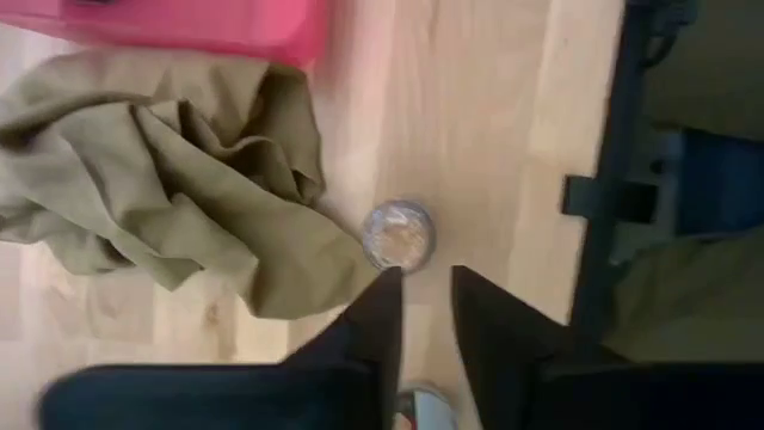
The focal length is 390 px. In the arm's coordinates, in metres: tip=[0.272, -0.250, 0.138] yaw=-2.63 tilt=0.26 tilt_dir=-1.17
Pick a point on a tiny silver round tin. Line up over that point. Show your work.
Tiny silver round tin: pixel (398, 233)
Spot straight below the gripper: (401, 242)
Offset right in the picture ≈ -0.001 m
Offset up in the picture ≈ 0.004 m
Picture right, in the arm's axes = (cos(yaw), sin(yaw)) = (cos(-2.63), sin(-2.63)) = (-0.872, -0.490)
Picture up, in the arm's axes = (-sin(yaw), cos(yaw)) = (0.490, -0.872)
Move = offset right × picture right + offset up × picture up = -0.001 × (-0.872, -0.490) + 0.004 × (0.490, -0.872) = (0.003, -0.003) m
Goal = tip + move = (0.272, -0.250) + (0.003, -0.003) = (0.275, -0.253) m
Length of the move = √(0.003² + (-0.003)²) = 0.004 m
Lined up before the move (within 0.02 m)? 0.004 < 0.02, so yes
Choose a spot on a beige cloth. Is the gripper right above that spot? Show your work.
Beige cloth: pixel (167, 179)
Spot straight below the gripper: (401, 242)
Offset right in the picture ≈ -0.111 m
Offset up in the picture ≈ 0.031 m
Picture right, in the arm's axes = (cos(yaw), sin(yaw)) = (cos(-2.63), sin(-2.63)) = (-0.872, -0.490)
Picture up, in the arm's axes = (-sin(yaw), cos(yaw)) = (0.490, -0.872)
Move = offset right × picture right + offset up × picture up = -0.111 × (-0.872, -0.490) + 0.031 × (0.490, -0.872) = (0.112, 0.027) m
Goal = tip + move = (0.272, -0.250) + (0.112, 0.027) = (0.384, -0.223) m
Length of the move = √(0.112² + 0.027²) = 0.115 m
Lined up (within 0.02 m)? 0.115 ≥ 0.02, so no
